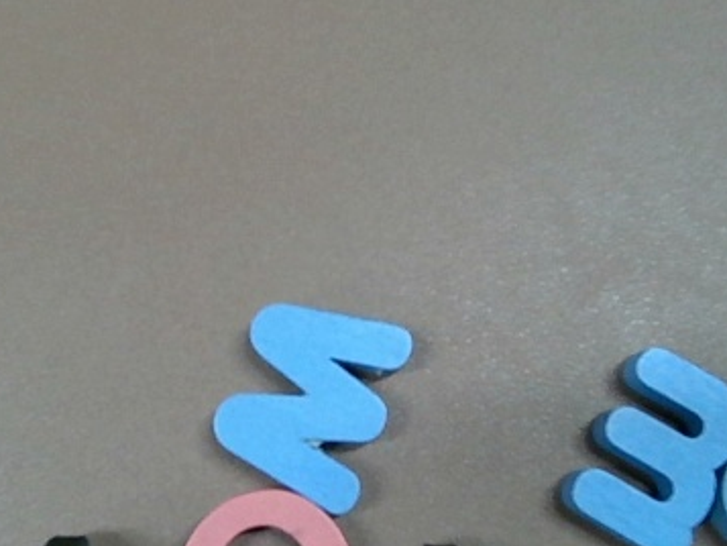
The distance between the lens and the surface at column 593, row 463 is 16 cm.
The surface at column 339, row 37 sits 18 cm from the camera.
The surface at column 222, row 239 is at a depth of 17 cm.
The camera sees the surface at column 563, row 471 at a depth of 16 cm.
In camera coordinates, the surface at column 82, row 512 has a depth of 15 cm.
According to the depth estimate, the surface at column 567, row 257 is 17 cm from the camera.
